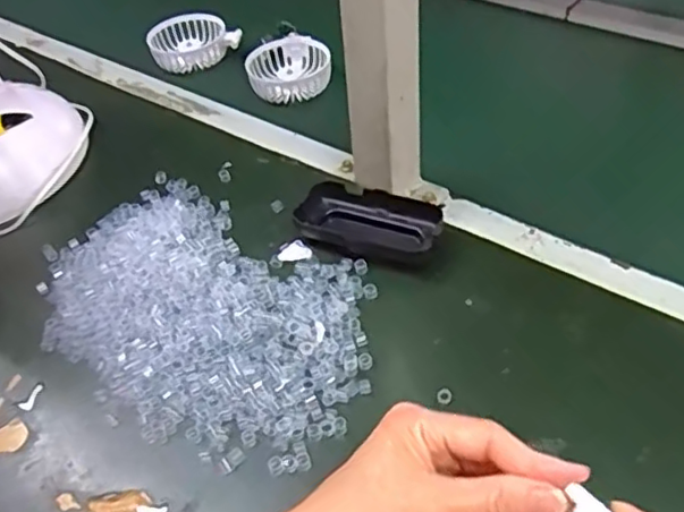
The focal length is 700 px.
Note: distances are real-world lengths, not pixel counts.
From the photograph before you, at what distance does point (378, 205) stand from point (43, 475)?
292 mm

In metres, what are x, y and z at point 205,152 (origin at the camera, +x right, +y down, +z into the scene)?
(-0.121, -0.093, 0.622)

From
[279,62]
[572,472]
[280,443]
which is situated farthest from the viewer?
[279,62]

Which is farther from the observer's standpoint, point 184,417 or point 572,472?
point 184,417

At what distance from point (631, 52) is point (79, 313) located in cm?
63.7

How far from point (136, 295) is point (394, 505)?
275 millimetres

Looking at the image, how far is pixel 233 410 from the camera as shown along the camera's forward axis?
45.0cm

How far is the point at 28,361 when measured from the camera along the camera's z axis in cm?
49.3

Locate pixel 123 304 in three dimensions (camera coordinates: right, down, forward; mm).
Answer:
(-158, 34, 510)

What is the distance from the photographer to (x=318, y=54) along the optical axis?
2.501 feet

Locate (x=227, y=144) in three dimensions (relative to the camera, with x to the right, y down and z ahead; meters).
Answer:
(-0.103, -0.100, 0.627)

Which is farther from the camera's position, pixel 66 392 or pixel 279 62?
pixel 279 62

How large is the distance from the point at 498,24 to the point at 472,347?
0.485 meters

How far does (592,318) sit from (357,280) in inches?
6.38

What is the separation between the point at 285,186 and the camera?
58.8 centimetres

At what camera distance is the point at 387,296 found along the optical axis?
50.5 cm

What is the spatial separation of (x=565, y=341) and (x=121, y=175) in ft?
1.310

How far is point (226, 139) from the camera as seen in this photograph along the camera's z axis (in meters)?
0.630

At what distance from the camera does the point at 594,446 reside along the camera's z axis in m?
0.416

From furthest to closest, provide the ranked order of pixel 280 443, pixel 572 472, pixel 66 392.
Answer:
pixel 66 392, pixel 280 443, pixel 572 472

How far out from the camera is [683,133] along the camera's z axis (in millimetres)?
767

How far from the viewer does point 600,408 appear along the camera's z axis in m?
0.431

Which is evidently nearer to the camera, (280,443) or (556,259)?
(280,443)
